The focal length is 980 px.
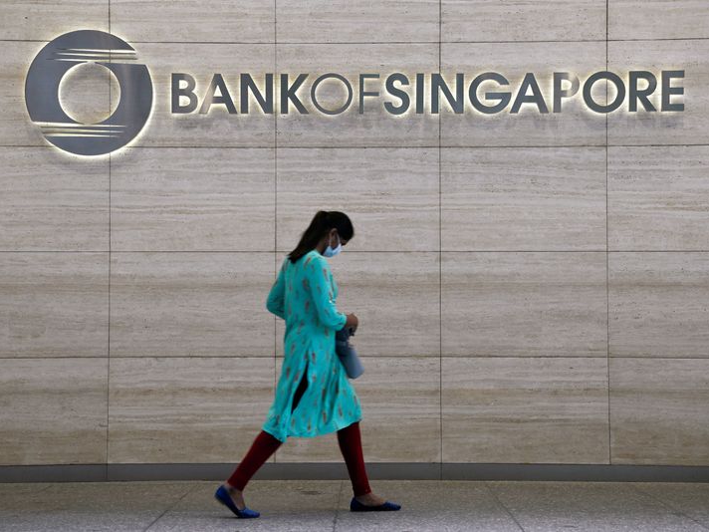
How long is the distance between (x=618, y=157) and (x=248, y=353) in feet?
10.2

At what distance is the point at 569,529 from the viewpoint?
17.9ft

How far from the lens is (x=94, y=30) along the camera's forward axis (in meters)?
7.36

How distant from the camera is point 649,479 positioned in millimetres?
7162

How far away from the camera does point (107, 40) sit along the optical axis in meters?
7.36

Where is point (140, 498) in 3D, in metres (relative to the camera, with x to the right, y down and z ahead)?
(-1.41, 1.54, 6.50)

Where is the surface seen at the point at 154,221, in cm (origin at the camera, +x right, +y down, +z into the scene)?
(-148, -33, 731)

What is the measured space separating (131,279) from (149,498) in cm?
167

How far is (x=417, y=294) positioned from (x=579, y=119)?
1.77 meters

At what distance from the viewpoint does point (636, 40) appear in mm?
7272

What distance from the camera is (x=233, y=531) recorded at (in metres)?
5.35

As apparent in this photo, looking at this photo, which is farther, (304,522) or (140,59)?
(140,59)

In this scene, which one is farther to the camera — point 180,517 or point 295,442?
point 295,442

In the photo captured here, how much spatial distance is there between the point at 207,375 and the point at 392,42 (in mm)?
2836

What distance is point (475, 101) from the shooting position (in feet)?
24.0

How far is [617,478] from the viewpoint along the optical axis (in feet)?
23.5

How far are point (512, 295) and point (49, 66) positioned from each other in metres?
3.84

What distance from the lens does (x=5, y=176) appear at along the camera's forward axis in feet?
24.0

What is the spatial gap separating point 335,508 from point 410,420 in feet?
4.34

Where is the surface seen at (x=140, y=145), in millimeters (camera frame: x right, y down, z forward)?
(-1593, -895, 7333)
